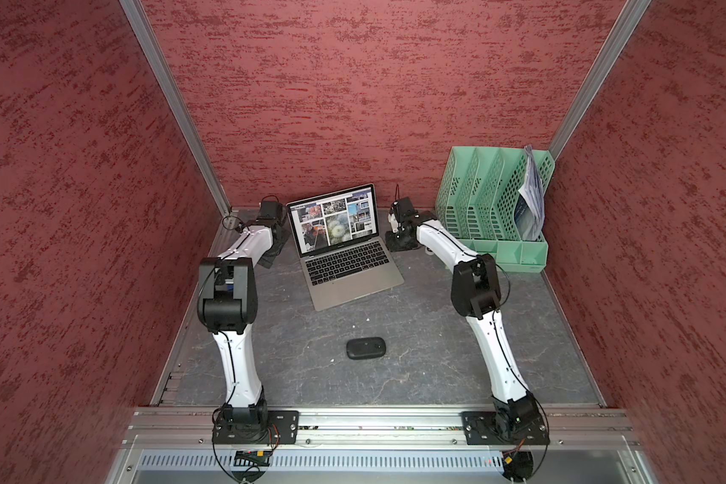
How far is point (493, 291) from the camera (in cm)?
68.3
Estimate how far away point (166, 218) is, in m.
0.886
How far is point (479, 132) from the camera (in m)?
1.011
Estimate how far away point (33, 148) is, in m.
0.529
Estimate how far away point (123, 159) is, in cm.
72.4
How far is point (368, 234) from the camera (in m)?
1.123
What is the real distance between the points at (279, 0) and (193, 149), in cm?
53.7
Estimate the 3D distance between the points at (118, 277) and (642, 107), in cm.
129.9
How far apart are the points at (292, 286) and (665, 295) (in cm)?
95.5
